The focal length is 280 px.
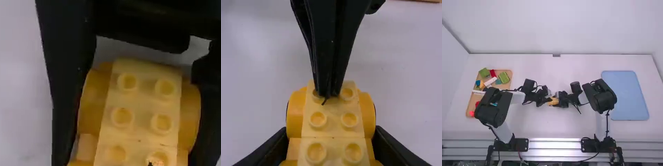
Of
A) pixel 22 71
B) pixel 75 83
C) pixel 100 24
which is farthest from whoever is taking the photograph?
pixel 22 71

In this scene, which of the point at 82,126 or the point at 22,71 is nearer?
the point at 82,126

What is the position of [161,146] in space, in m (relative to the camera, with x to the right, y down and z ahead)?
(0.020, 0.025, 0.109)

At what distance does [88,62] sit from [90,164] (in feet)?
0.15

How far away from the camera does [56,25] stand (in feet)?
0.34

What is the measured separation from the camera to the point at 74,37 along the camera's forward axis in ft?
0.34

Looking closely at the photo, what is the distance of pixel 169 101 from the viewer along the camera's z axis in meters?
0.12

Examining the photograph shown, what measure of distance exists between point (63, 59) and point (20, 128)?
6.2 centimetres

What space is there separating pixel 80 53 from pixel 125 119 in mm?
32

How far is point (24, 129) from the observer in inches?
5.95

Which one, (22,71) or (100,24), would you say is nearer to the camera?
(100,24)

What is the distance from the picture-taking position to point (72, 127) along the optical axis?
4.69 inches

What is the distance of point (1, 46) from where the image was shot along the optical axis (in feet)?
0.58

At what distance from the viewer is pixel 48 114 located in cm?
15.6

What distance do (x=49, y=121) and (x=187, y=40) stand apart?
8.7cm

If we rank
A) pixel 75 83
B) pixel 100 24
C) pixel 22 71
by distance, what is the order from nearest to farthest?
1. pixel 75 83
2. pixel 100 24
3. pixel 22 71

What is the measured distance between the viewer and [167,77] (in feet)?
0.40

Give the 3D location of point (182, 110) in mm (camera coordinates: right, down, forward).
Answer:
(31, 12, 118)

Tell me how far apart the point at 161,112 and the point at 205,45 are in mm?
89

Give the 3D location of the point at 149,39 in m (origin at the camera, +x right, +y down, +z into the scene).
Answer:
(0.021, -0.023, 0.149)

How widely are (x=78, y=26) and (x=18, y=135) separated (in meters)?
0.07

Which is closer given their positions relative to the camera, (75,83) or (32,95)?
(75,83)

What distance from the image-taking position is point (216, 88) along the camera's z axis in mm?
117
